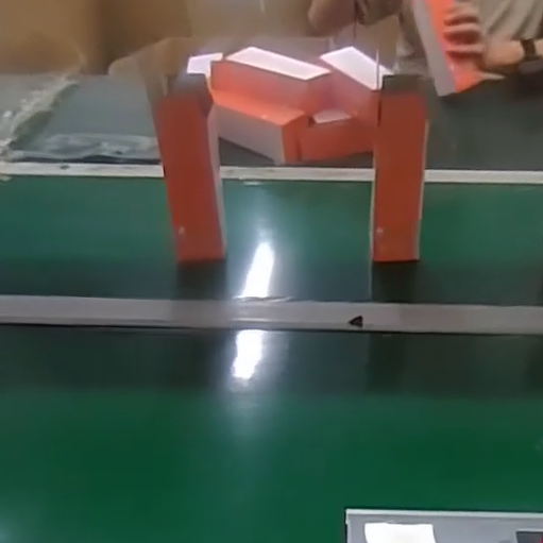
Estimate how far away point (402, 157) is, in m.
0.788
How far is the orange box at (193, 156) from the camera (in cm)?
81.5
